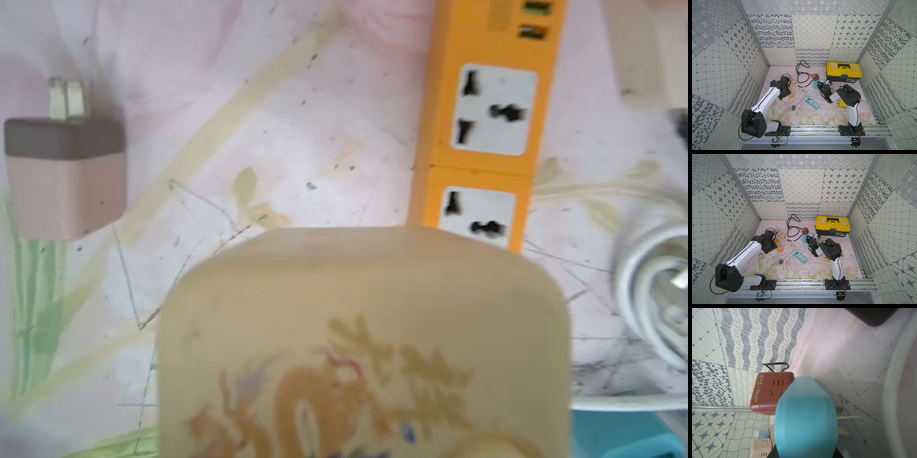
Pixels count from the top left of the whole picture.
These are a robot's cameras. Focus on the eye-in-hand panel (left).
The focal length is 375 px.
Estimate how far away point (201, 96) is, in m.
0.179
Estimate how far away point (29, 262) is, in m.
0.188
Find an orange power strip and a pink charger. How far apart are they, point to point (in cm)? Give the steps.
Orange power strip: at (485, 70), depth ≈ 15.4 cm
Pink charger: at (65, 176), depth ≈ 14.5 cm
Offset across the image ≈ 17.1 cm
Depth offset = 15.4 - 14.5 = 0.9 cm
Total distance = sqrt(offset across the image^2 + depth offset^2) = sqrt(17.1^2 + 0.9^2) = 17.1 cm
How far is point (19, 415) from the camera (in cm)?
20.2
